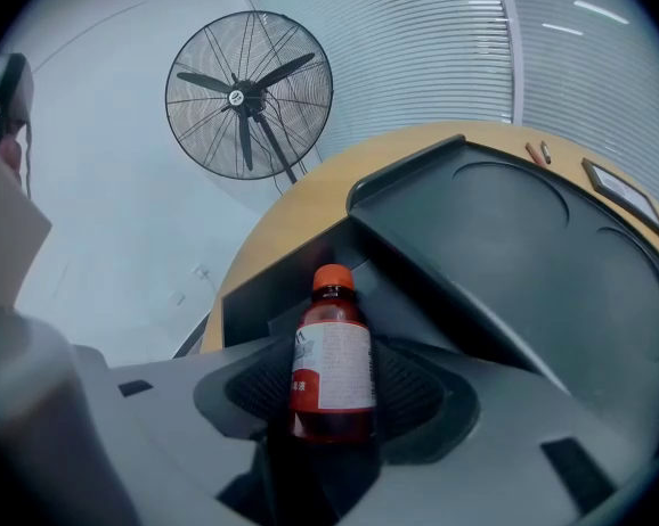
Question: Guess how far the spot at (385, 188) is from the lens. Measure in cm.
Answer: 11.3 cm

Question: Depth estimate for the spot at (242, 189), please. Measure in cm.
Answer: 103.4 cm

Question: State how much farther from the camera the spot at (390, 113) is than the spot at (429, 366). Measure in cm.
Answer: 53.1 cm

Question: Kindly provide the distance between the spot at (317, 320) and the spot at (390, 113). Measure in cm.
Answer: 89.8 cm

